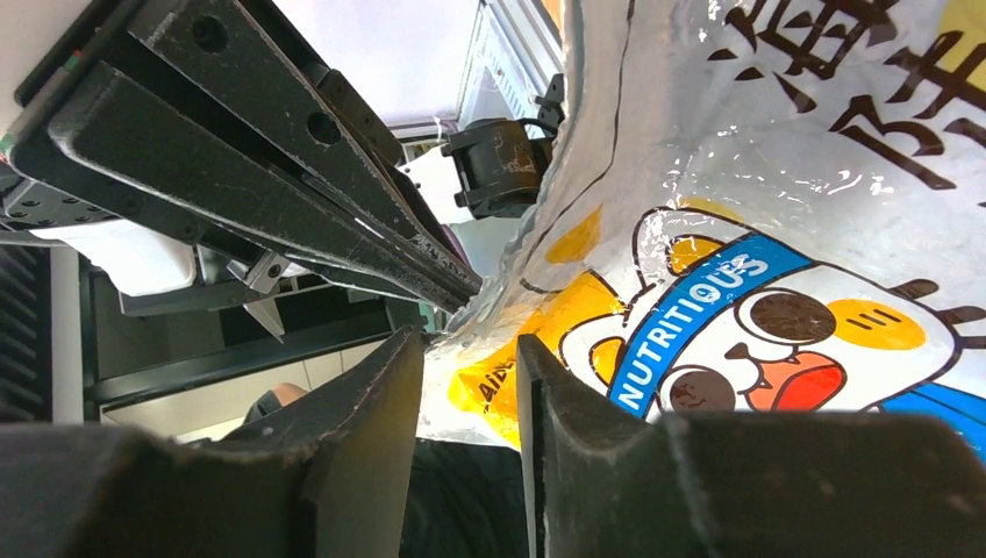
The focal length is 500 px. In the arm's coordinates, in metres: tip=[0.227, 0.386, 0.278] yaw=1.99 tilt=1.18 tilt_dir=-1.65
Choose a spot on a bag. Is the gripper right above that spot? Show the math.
Bag: at (744, 262)
Spot straight below the gripper: (618, 299)
Error right in the picture ≈ 0.032 m
Error up in the picture ≈ 0.023 m
Picture right, in the arm's axes = (cos(yaw), sin(yaw)) = (cos(1.99), sin(1.99)) = (-0.407, 0.913)
Picture up, in the arm's axes = (-sin(yaw), cos(yaw)) = (-0.913, -0.407)
Move = error right · picture right + error up · picture up = 0.032 · (-0.407, 0.913) + 0.023 · (-0.913, -0.407) = (-0.034, 0.020) m
New position = tip + move = (0.227, 0.386) + (-0.034, 0.020) = (0.193, 0.406) m
Distance to move = √((-0.034)² + 0.020²) = 0.039 m
Lined up (within 0.02 m)? 0.039 ≥ 0.02, so no
